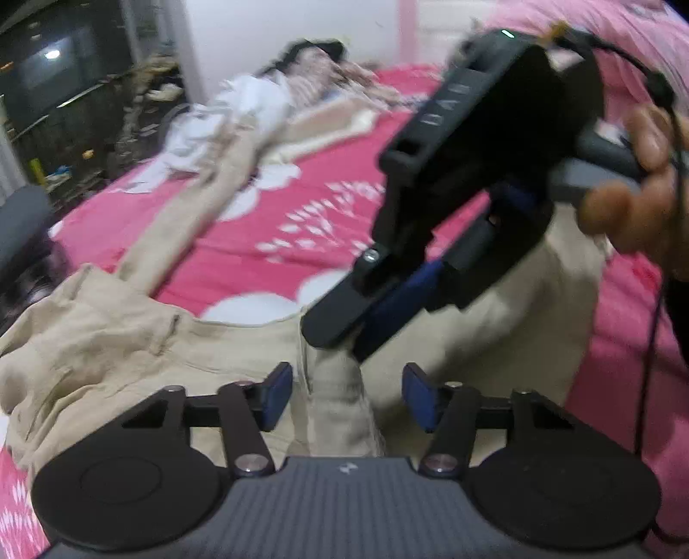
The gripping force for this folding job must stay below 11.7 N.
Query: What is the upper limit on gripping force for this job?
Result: The gripping force must stay below 11.7 N.
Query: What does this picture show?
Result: A black gripper is pinching a beige garment spread over a pink bed covering with a white floral pattern, with a second gripper's jaws in the foreground.
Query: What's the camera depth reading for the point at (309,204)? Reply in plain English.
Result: Somewhere near 39.3 cm.
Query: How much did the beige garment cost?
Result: The photo doesn't show a price, so I can't tell what it cost.
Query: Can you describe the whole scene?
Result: A beige garment lies on a bed covered in pink fabric with white flowers and leaves, and a black gripper held by a hand at the right is pinching part of it. The dark jaws of another gripper stick out along the bottom edge. More clothes are heaped farther back on the bed, near a pale wall and a dark glassy area at the left.
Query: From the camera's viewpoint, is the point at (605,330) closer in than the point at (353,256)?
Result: Yes
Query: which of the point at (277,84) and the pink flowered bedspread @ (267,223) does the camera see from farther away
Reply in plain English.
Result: It's the point at (277,84).
